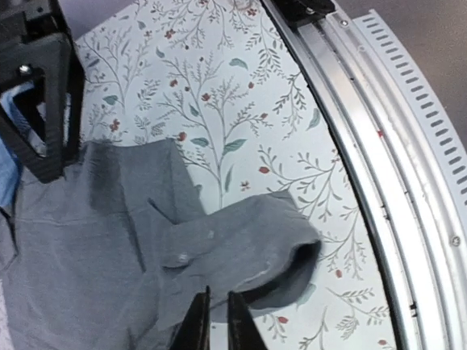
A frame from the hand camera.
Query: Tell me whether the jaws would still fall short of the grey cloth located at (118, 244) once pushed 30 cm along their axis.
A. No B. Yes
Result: A. No
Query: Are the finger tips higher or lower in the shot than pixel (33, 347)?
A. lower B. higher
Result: B. higher
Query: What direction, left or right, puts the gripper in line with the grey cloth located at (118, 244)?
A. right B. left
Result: B. left
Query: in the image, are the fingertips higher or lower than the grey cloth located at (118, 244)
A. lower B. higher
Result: A. lower
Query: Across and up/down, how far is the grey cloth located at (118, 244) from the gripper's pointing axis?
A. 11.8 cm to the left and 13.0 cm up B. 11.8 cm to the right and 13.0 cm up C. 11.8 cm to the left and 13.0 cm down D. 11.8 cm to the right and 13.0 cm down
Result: C. 11.8 cm to the left and 13.0 cm down
